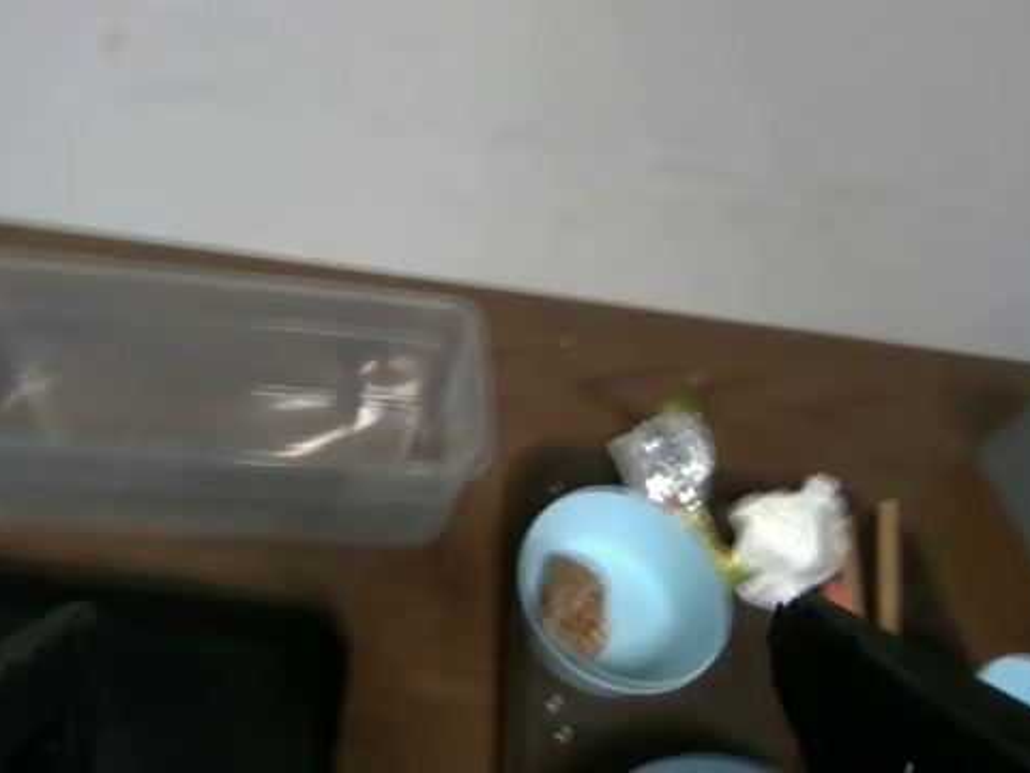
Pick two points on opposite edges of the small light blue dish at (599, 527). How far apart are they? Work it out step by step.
Real size ≈ 11.7 cm
Edges: (527, 619), (713, 564)
Size in the image = √((713 - 527)² + (619 - 564)²) = 194 px
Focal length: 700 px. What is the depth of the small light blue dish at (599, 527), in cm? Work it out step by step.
Distance = focal length · real size / size in the image = 700 · 11.7 / 194 = 42.2 cm
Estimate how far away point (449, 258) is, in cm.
58.6
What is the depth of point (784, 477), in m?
0.525
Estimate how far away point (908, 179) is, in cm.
52.2
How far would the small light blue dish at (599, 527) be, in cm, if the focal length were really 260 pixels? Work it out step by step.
Distance = focal length · real size / size in the image = 260 · 11.7 / 194 = 15.7 cm
